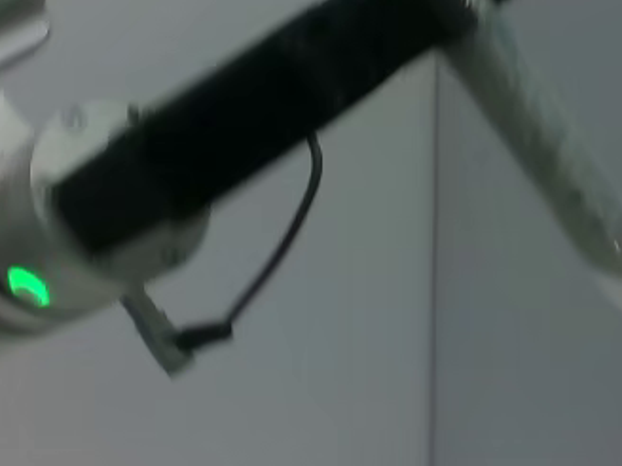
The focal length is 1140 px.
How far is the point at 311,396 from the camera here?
89.4 centimetres

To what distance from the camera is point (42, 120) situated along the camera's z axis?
79.8cm

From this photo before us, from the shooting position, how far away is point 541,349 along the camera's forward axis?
0.757 metres

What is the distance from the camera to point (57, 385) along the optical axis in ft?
2.718

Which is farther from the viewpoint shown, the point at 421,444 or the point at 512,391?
the point at 421,444

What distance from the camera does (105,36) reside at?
80.5 cm

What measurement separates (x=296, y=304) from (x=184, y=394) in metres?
0.106

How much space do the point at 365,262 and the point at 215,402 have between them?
6.12 inches

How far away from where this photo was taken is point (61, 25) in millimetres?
793

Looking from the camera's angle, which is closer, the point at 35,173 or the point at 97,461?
the point at 35,173

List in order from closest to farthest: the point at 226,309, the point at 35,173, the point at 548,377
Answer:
the point at 35,173
the point at 548,377
the point at 226,309

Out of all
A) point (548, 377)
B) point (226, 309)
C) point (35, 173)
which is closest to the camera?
point (35, 173)

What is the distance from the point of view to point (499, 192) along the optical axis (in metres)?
0.806

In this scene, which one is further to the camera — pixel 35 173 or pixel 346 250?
pixel 346 250

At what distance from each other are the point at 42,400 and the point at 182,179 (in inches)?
22.33

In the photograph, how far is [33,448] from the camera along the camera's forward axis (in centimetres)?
82.8

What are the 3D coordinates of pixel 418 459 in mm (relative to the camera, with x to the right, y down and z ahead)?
(86, 180, 929)

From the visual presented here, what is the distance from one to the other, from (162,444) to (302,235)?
0.184 metres

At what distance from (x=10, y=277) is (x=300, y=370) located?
1.860 ft

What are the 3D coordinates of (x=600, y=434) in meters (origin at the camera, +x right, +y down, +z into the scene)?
(0.174, 0.121, 0.696)

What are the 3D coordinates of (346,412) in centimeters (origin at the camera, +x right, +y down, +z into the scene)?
(2.8, 13.9, 90.5)

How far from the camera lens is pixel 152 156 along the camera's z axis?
0.297 meters

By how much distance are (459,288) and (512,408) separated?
4.33 inches
